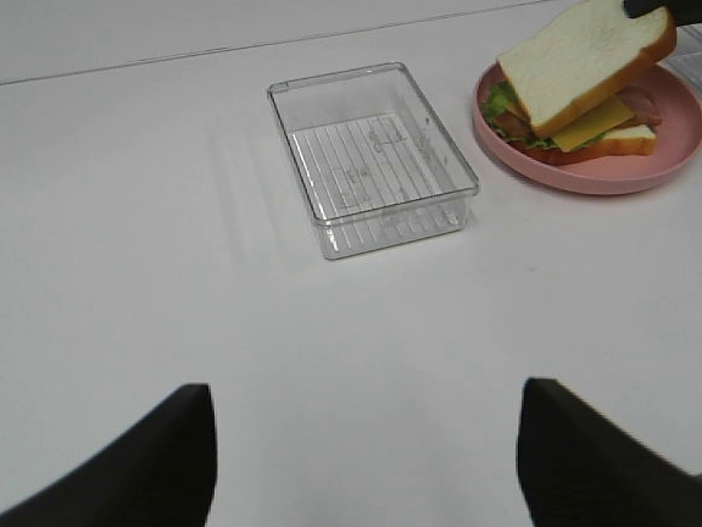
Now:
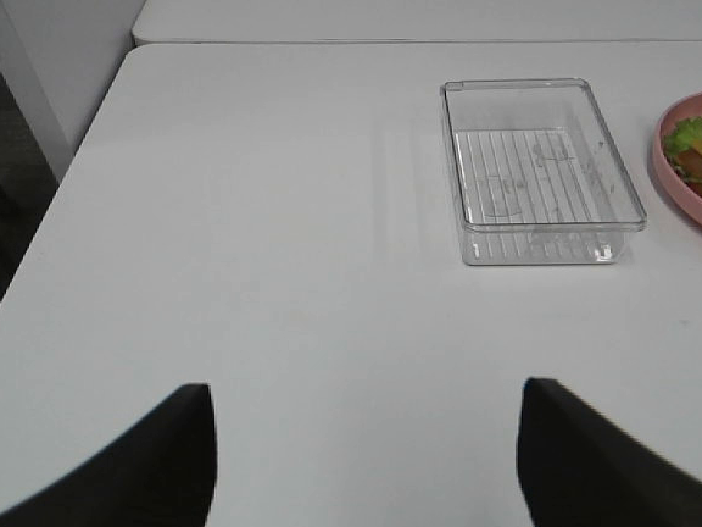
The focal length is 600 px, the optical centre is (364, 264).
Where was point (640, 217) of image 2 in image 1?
[473, 182]
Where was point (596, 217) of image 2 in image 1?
[438, 190]
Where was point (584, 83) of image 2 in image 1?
[401, 65]
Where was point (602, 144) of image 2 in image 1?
[428, 120]
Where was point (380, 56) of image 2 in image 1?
[200, 69]
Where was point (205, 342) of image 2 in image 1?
[69, 404]
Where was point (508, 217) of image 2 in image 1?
[359, 206]
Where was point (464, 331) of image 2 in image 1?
[340, 325]
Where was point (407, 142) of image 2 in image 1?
[246, 150]
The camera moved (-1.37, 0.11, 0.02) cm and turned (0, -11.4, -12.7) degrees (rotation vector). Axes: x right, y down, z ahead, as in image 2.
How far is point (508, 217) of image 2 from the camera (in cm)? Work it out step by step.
Same point in image 1: (359, 206)
Lens distortion: small
Corrected for the turn = (359, 206) rotated by (0, 11.4, 12.7) degrees = (492, 219)
Parallax in x = 492 - 508 = -16 px
Pixels from centre = 492 - 364 = 128 px
Depth = (focal length * move right - pixels from centre * move ahead) / parallax = (600 * (-1.37) - 128 * 0.02) / (-16) = (-822 - 2.56) / (-16) = -824.56 / (-16) = 51.5 cm
